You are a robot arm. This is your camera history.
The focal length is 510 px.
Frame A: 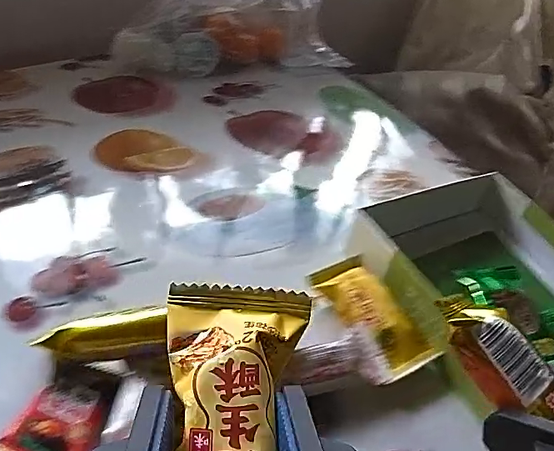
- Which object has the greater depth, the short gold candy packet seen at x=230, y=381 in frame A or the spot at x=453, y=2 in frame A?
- the spot at x=453, y=2 in frame A
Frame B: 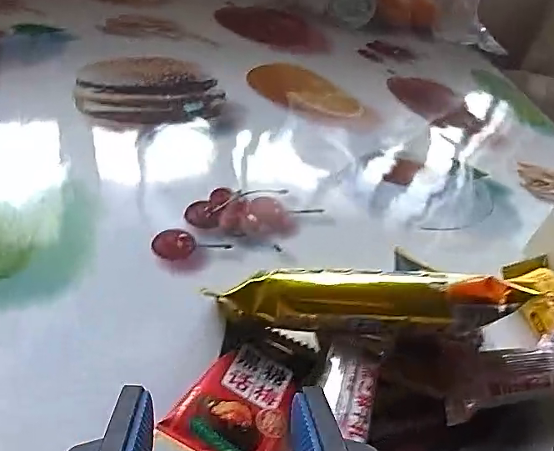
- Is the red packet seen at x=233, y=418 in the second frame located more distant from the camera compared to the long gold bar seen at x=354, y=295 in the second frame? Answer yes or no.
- no
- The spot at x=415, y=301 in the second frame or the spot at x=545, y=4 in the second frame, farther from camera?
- the spot at x=545, y=4 in the second frame
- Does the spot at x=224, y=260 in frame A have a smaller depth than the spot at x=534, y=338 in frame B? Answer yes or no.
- no
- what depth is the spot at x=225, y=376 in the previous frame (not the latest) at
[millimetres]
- 113 millimeters
